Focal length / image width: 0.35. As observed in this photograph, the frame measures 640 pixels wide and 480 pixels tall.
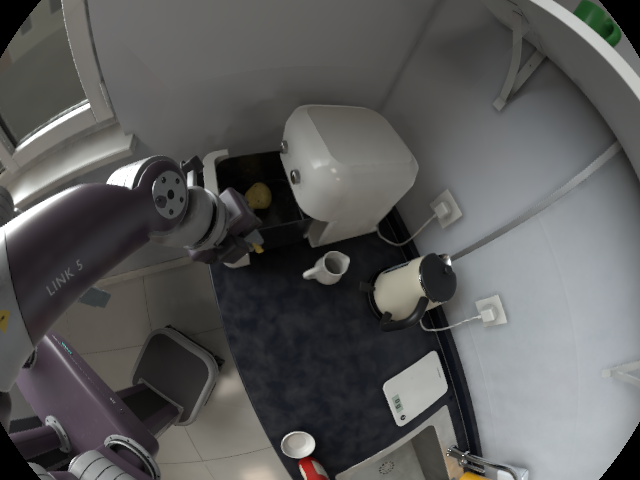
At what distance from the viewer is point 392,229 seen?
740mm

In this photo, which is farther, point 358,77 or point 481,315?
point 358,77

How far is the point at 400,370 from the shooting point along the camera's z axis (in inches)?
21.47

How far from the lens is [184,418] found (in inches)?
26.15

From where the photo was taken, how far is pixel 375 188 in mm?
418

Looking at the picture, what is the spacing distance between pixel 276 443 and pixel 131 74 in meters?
0.93

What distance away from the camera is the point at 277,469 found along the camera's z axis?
31.69 inches

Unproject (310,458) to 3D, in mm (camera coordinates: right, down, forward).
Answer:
(-24, 559, 371)

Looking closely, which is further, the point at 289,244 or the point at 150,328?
the point at 150,328

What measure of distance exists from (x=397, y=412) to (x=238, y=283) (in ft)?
1.90

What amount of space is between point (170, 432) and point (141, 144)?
4.889ft

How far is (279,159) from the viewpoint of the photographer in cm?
58.4

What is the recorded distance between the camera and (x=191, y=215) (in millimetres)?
172

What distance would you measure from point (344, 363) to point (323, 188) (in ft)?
1.45

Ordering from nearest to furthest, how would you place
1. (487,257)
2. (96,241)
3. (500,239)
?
(96,241)
(500,239)
(487,257)

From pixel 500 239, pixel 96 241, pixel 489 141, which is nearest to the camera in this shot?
pixel 96 241

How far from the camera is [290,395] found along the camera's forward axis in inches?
17.91

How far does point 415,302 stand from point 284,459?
1.751 feet

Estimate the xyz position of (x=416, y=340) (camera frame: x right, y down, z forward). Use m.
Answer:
(0.300, 0.312, 0.596)

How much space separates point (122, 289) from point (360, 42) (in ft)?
5.63

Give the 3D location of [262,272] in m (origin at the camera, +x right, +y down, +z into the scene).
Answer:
(-0.152, 0.086, 0.571)

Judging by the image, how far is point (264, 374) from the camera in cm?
46.3

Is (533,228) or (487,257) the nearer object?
(533,228)
